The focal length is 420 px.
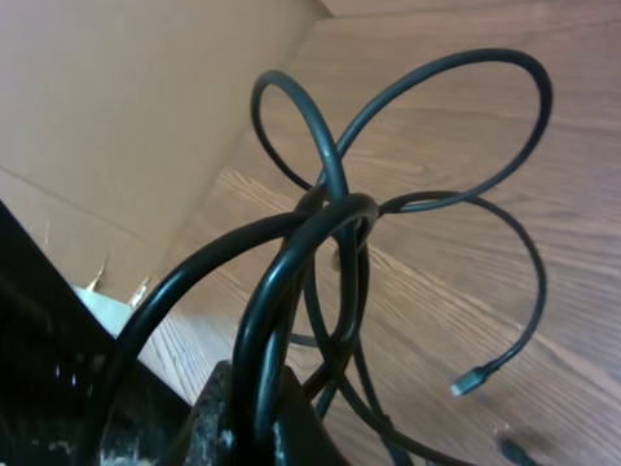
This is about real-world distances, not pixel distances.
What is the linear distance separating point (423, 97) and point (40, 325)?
617mm

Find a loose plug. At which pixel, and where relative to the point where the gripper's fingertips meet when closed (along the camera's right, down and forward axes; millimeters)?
[467, 383], offset (159, 110, 325)

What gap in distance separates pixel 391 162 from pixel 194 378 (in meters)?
0.457

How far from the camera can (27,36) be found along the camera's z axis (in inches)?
23.82

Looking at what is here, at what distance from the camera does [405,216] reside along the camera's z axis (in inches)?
21.63

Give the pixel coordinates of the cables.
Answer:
[413, 143]

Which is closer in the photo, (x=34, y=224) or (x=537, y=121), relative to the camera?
(x=537, y=121)

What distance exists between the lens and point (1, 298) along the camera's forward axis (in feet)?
0.267

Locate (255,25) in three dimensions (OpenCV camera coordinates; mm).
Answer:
(-114, -424, 845)

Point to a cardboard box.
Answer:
(51, 89)

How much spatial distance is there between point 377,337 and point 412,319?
0.154 feet

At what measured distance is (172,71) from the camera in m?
0.772

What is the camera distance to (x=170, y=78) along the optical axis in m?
0.774

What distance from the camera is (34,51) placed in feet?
2.023

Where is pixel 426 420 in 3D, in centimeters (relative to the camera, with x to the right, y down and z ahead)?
(11.3, 18.5, 42.8)

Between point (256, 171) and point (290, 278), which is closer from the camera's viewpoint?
point (290, 278)

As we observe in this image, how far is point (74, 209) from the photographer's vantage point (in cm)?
74.4

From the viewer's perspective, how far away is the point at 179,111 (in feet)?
2.656

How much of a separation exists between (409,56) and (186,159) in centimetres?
46.8

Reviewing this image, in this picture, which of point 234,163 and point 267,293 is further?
point 234,163
